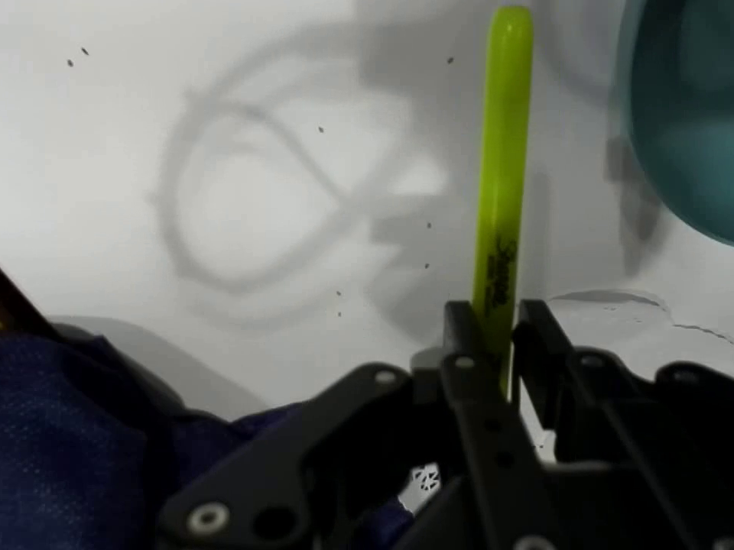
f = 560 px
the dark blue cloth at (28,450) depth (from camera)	11 inches.
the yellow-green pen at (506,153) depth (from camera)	6 inches.
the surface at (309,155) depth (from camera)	11 inches.
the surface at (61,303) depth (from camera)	14 inches.
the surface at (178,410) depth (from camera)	15 inches.
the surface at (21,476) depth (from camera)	11 inches.
